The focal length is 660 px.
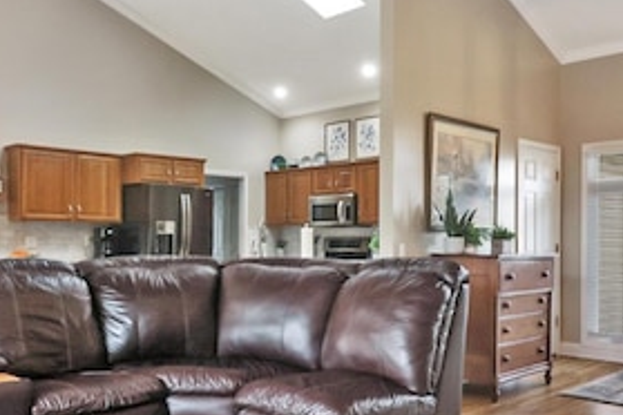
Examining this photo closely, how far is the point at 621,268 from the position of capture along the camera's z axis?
663cm

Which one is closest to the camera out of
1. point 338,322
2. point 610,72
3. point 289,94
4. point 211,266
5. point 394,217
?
point 338,322

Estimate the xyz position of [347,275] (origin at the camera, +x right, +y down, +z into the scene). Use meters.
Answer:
(0.17, 0.36, 3.48)

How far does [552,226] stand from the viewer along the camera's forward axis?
22.3ft

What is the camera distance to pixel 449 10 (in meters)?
5.33

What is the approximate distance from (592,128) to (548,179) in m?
0.65

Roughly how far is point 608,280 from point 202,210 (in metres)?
4.13

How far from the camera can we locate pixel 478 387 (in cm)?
512

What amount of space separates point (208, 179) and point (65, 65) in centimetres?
224

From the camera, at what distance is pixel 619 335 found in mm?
6606

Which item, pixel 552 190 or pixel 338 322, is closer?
pixel 338 322

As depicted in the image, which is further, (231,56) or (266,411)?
(231,56)

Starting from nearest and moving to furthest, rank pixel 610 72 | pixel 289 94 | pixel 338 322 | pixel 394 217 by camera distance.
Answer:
pixel 338 322
pixel 394 217
pixel 610 72
pixel 289 94

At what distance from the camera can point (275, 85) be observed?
805 cm

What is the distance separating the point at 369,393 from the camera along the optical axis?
2.67m

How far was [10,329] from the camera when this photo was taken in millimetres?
2965

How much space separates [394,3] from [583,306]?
12.4 feet

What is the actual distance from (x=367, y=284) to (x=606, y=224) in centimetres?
433

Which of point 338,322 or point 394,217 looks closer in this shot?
point 338,322

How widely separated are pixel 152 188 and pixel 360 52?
8.41 ft

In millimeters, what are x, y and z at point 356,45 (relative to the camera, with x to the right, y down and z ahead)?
(422, -1630, 6990)

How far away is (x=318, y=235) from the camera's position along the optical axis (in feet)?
26.5

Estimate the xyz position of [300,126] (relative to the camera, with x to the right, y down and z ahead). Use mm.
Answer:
(-176, -1007, 8497)
